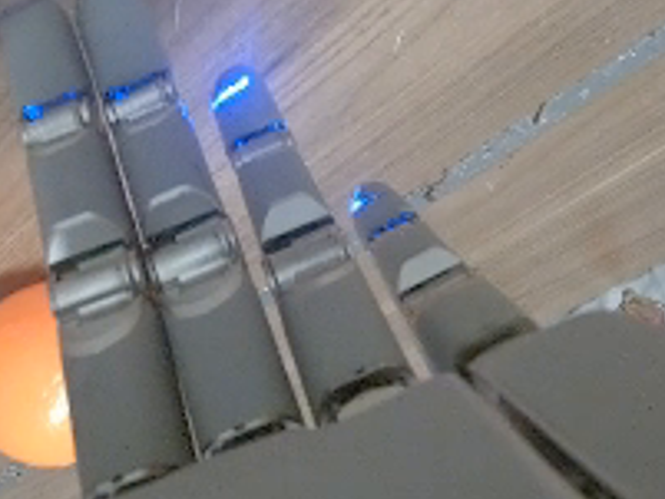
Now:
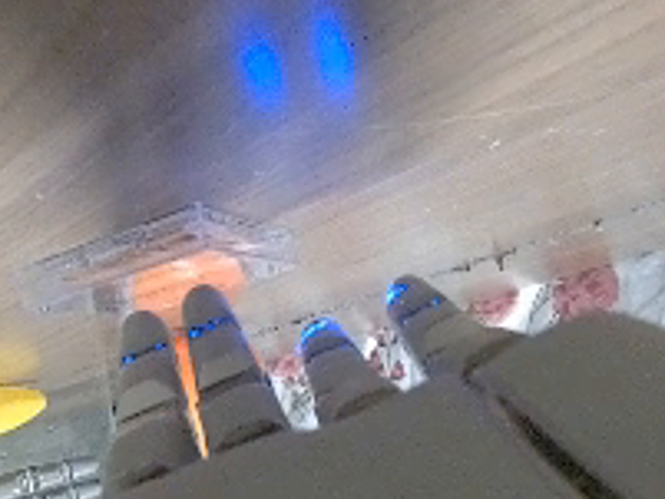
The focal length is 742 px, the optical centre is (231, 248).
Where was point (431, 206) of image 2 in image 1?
out of view
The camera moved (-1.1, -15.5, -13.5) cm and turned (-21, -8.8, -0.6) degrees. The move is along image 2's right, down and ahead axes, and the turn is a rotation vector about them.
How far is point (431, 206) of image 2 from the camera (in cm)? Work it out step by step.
Match in image 1: out of view, so can't triangulate
Depth: about 27.6 cm
